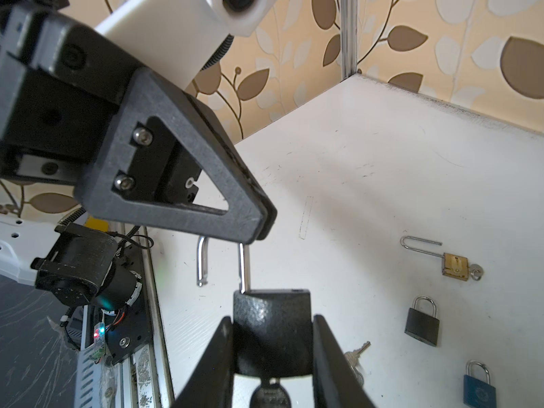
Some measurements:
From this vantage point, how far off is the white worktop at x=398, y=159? Approximately 0.449 metres.
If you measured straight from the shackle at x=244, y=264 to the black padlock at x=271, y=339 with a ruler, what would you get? Approximately 0.030 metres.
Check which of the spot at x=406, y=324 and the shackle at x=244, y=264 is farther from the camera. The spot at x=406, y=324.
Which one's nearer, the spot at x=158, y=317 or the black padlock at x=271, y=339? The black padlock at x=271, y=339.
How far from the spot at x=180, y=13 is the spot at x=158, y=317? Approximately 0.398 metres.
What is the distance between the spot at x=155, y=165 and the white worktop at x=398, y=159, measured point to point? Approximately 0.462 metres.
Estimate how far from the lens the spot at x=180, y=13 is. Approximately 0.105 metres.
